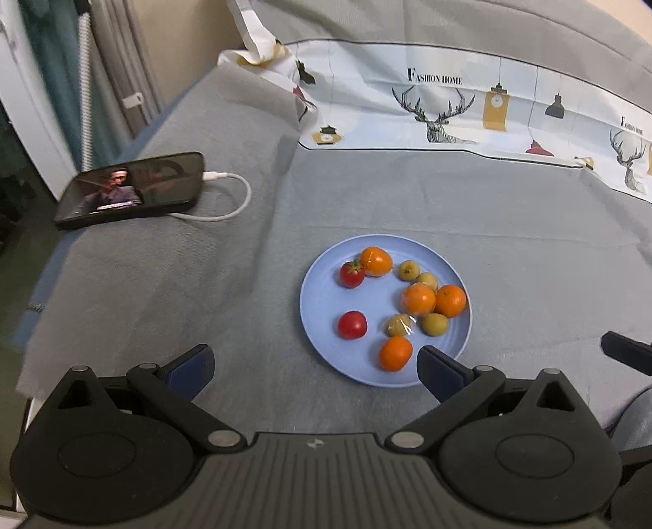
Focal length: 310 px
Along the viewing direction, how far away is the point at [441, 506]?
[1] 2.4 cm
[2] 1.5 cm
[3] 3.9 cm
[3] 3.9 cm
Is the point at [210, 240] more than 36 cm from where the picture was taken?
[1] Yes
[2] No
[2] No
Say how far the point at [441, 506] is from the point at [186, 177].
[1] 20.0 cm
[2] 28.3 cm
[2] 28.3 cm
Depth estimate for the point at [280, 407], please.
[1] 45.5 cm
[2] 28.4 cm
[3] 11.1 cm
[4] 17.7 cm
[2] 28.4 cm
